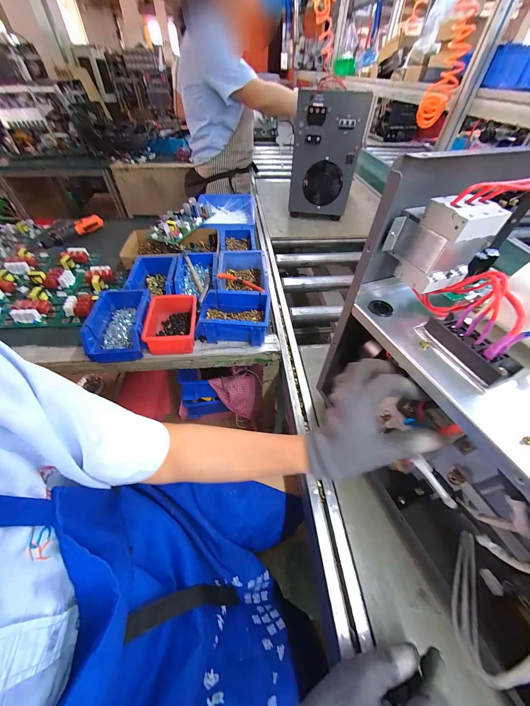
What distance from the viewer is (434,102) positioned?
31.60 inches

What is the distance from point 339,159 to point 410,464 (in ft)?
3.416

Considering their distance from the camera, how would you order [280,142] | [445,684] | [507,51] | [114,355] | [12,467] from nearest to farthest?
[12,467] → [445,684] → [114,355] → [507,51] → [280,142]

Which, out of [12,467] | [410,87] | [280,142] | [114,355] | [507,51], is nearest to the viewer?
[12,467]

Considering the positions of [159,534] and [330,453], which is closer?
[330,453]

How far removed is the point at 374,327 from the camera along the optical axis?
289 mm

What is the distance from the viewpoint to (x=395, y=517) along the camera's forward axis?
351 millimetres

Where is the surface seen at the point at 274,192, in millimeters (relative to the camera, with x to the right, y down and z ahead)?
(51, -871, 1353)

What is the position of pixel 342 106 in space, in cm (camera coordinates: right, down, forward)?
(24.4, -77.5, 78.2)

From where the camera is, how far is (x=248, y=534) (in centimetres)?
44.2

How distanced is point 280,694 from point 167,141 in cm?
232.4

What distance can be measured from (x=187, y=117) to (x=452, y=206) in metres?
1.281

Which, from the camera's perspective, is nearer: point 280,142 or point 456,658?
point 456,658

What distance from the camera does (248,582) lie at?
437 mm

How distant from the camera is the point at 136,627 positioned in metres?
0.294

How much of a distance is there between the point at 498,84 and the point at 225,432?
4.045 ft

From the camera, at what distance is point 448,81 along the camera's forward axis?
2.604ft

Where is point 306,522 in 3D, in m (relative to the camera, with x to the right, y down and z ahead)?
(0.076, 0.310, 0.457)

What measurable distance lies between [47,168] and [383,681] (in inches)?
97.98

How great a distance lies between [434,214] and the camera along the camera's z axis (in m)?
0.230

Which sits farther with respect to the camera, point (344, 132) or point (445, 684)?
point (344, 132)

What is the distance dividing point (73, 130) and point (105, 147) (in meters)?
0.217

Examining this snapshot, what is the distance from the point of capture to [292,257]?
899 millimetres
